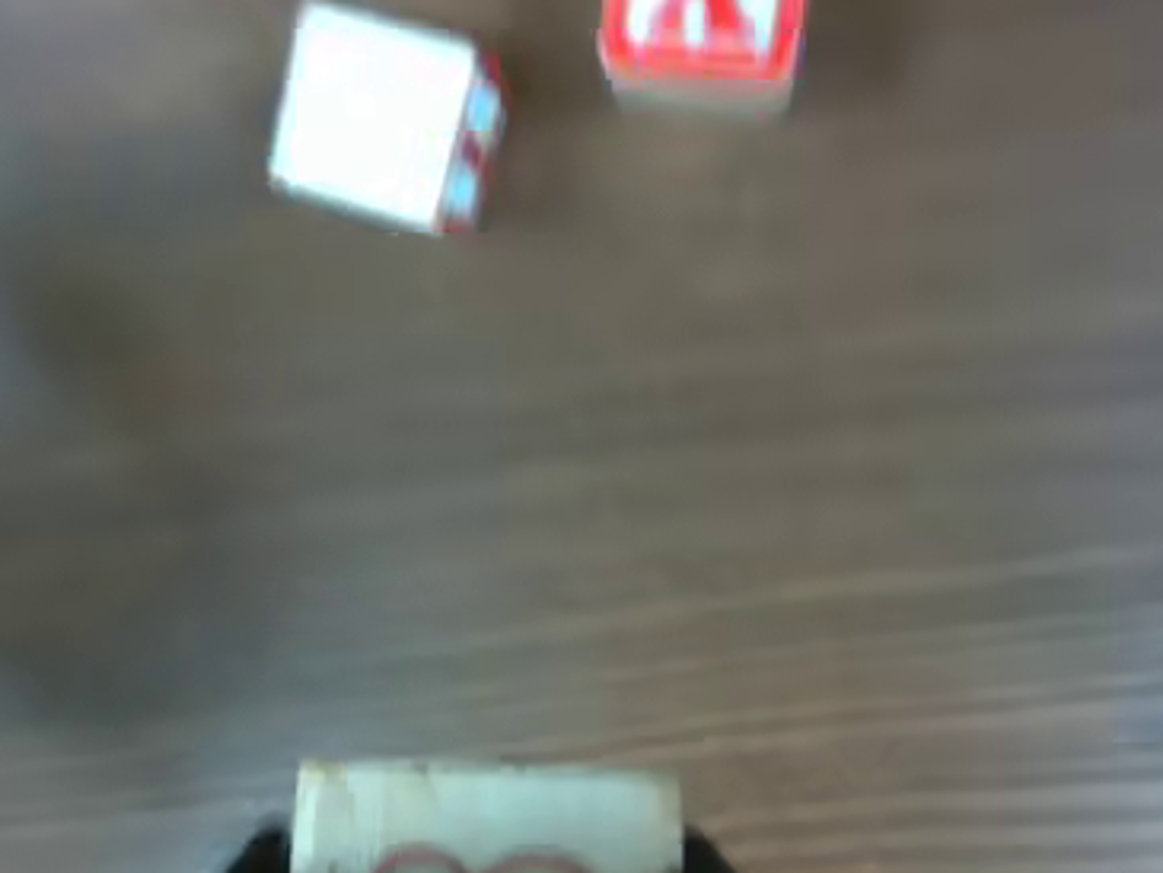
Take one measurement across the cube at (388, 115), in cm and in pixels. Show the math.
Actual size: about 3.2 cm
Edges: (363, 214), (413, 23)
Size in the image = sqrt((413 - 363)^2 + (214 - 23)^2) = 197 px
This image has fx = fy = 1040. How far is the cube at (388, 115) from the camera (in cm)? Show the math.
Depth = focal length * actual size / size in the image = 1040 * 3.2 / 197 = 16.9 cm
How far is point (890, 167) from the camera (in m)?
0.190
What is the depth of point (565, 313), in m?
0.207
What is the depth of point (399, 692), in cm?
23.3
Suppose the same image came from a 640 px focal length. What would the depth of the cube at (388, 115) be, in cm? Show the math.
Depth = focal length * actual size / size in the image = 640 * 3.2 / 197 = 10.4 cm
